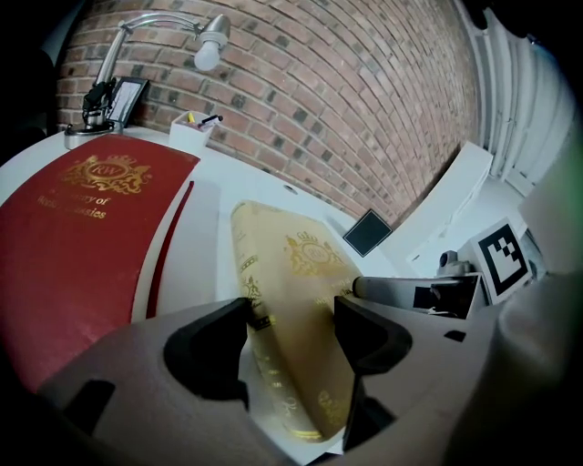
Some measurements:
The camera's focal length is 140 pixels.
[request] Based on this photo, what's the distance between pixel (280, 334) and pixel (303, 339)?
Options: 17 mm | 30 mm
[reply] 17 mm
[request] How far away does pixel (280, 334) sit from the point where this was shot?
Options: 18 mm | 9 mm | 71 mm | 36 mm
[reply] 71 mm
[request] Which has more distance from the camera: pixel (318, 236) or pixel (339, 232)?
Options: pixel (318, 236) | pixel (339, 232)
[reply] pixel (339, 232)
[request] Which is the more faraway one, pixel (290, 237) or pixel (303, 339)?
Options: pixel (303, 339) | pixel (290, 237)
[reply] pixel (290, 237)
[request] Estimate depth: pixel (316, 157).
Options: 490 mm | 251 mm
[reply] 490 mm
